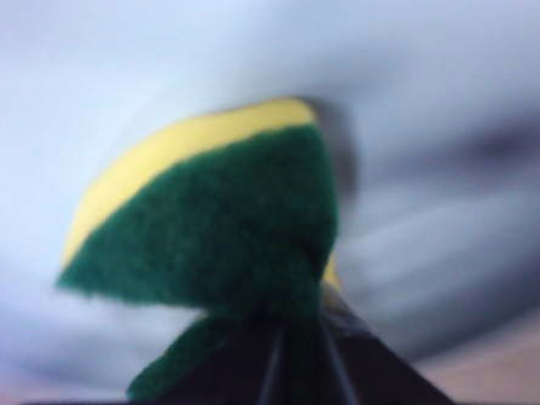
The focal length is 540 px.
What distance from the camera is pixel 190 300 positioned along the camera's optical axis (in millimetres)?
147

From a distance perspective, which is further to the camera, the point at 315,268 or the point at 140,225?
the point at 140,225

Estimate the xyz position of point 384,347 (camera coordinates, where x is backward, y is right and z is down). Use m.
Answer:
(-0.096, 0.020, 0.026)

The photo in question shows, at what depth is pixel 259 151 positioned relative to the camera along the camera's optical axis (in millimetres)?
161

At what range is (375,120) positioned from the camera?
0.568ft

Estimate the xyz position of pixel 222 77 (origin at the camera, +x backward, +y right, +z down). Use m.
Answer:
(-0.168, -0.014, -0.038)

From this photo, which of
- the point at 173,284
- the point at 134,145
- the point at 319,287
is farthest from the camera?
the point at 134,145

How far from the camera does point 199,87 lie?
0.170 m

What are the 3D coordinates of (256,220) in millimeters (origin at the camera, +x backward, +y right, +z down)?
(-143, -3, 5)

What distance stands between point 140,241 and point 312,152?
57 mm

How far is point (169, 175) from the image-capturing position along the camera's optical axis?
0.168 metres

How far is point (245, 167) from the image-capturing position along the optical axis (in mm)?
157

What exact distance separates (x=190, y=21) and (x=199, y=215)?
0.056m

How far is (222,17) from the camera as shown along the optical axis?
15.6 centimetres

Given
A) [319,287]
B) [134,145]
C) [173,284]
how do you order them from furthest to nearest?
[134,145] → [173,284] → [319,287]

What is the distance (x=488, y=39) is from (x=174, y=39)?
9.2 centimetres

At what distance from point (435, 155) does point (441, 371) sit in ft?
0.443

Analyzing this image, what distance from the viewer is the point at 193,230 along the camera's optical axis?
15.1cm

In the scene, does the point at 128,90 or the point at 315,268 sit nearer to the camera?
the point at 315,268

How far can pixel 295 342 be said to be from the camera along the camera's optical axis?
4.54 inches

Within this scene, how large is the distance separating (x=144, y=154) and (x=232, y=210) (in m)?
0.046

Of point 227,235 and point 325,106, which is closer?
point 227,235
